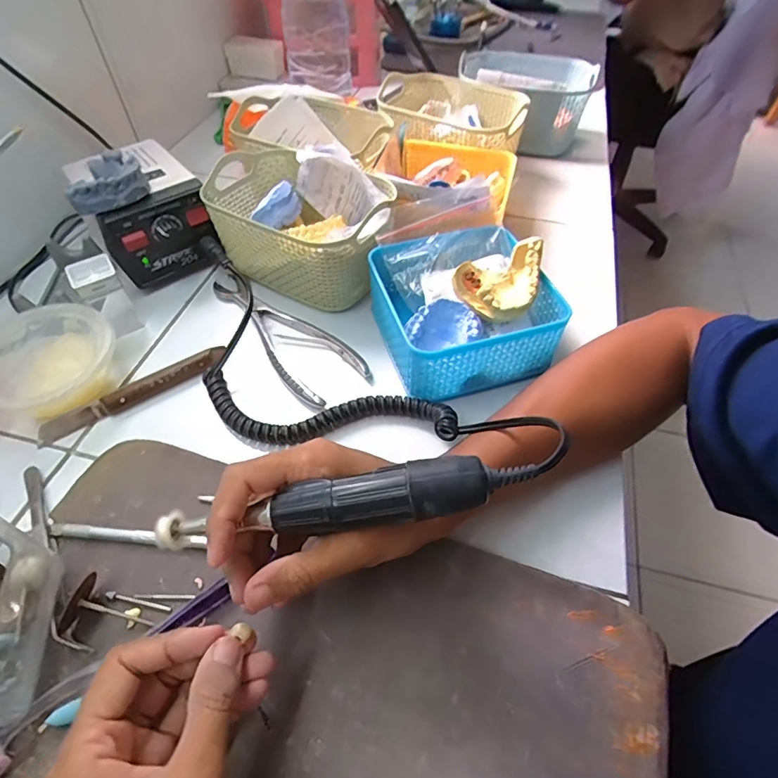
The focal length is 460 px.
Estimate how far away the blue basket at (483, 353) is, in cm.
38.7
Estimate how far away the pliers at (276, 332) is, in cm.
42.2
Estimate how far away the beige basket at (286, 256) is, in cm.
44.5
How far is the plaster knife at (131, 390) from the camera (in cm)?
37.3
